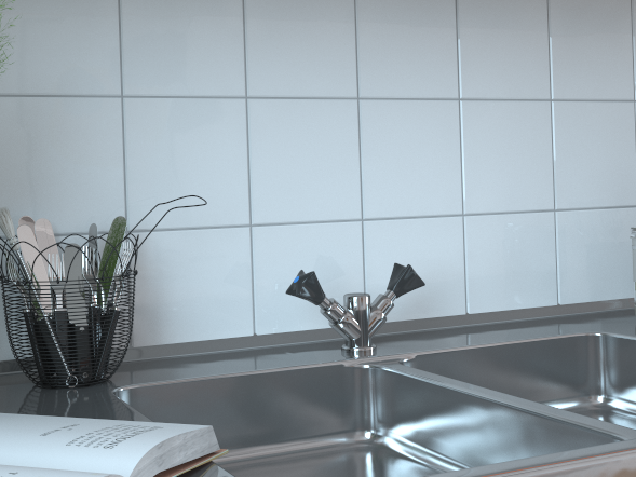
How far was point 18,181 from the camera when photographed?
1.23 metres

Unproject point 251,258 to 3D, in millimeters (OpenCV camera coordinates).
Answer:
(-98, 29, 1393)

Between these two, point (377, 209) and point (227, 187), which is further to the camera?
point (377, 209)

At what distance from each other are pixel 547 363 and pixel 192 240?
1.79 feet

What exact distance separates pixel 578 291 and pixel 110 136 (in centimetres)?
85

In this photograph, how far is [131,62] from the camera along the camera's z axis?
1.30m

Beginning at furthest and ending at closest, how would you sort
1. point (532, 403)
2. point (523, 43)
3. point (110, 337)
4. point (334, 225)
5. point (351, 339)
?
point (523, 43) > point (334, 225) > point (351, 339) > point (110, 337) > point (532, 403)

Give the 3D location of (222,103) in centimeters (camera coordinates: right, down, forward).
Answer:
(-14, -19, 136)

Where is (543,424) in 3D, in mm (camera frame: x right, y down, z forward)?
(226, 187, 992)

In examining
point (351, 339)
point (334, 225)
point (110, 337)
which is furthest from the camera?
point (334, 225)

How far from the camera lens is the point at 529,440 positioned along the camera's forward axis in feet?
3.32

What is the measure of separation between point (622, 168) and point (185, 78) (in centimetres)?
82

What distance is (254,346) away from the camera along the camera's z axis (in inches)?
54.5

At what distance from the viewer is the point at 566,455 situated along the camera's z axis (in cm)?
81

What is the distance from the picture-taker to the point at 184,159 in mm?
1339

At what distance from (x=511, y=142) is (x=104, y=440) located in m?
1.04

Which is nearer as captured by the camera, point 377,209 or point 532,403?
point 532,403

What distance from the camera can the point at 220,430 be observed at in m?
1.19

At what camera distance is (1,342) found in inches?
48.5

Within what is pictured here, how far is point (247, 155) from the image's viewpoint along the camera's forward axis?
4.55 ft

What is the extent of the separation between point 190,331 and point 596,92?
835mm

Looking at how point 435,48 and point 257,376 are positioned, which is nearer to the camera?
point 257,376

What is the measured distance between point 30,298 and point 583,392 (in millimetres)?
826
